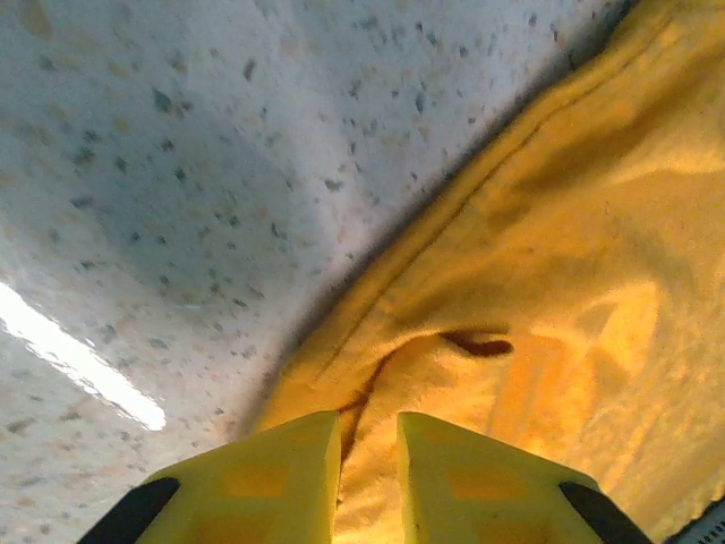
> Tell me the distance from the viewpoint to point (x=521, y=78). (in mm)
104 millimetres
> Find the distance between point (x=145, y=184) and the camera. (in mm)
78 millimetres
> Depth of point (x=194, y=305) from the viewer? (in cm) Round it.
9 centimetres
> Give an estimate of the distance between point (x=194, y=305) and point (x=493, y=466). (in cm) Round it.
7 centimetres
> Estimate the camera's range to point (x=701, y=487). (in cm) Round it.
48 centimetres
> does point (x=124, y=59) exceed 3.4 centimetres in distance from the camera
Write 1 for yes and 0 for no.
1
